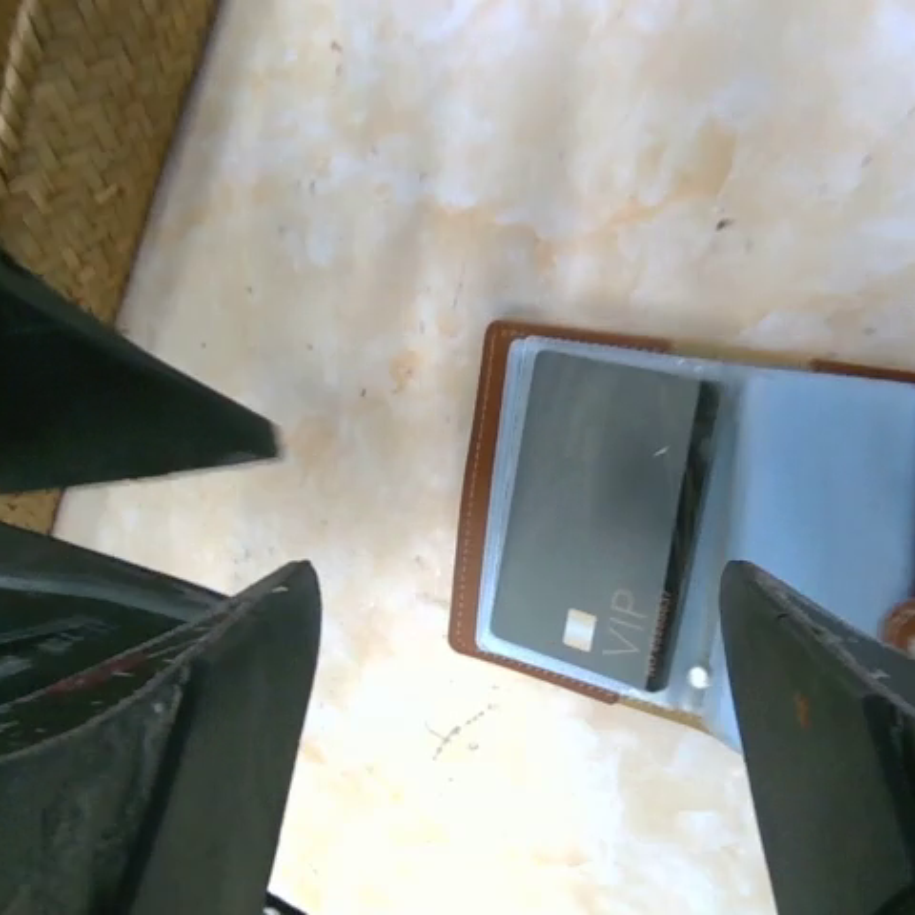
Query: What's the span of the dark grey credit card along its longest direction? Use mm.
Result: 85
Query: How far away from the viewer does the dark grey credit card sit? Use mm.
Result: 223
